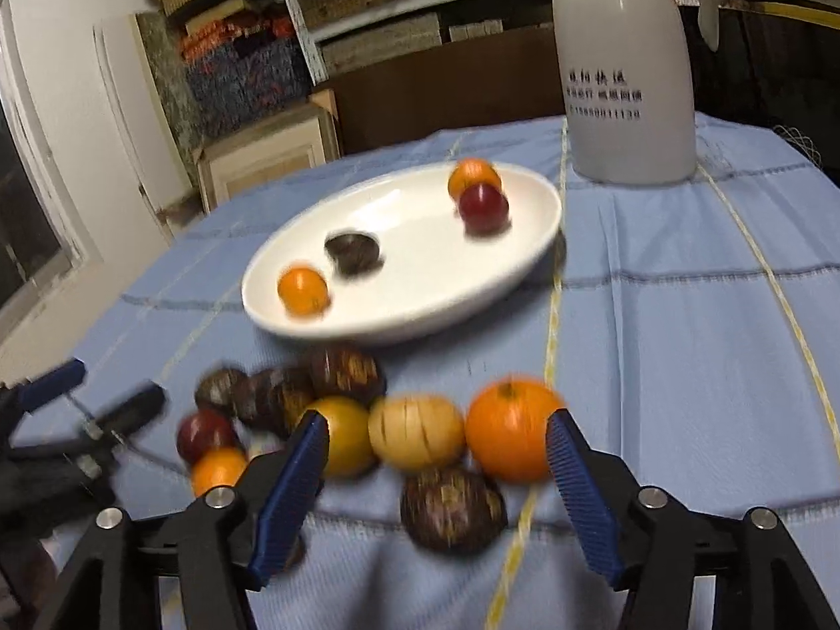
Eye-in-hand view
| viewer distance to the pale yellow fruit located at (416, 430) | 16 centimetres |
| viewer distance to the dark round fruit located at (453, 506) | 14 centimetres |
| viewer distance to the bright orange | 15 centimetres |
